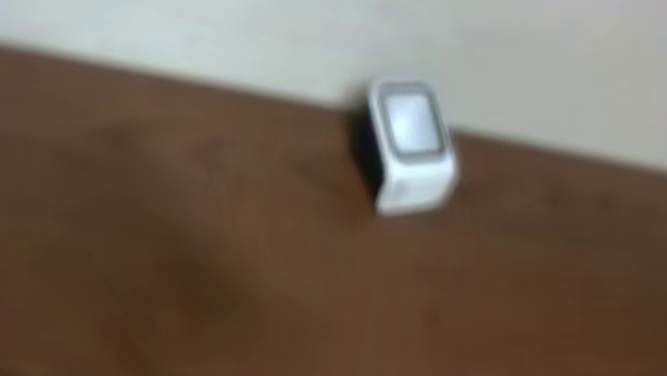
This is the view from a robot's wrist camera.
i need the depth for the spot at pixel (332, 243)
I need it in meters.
Depth: 0.612 meters.
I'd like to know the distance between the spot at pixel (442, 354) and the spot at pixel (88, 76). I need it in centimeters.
It comes to 46.7 centimeters.
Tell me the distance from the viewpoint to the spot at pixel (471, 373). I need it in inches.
Somewhere near 22.6 inches.
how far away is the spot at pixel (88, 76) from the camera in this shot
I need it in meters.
I'd say 0.638 meters.
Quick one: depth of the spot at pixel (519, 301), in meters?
Somewhere near 0.645 meters.
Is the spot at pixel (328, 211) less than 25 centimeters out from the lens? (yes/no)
no
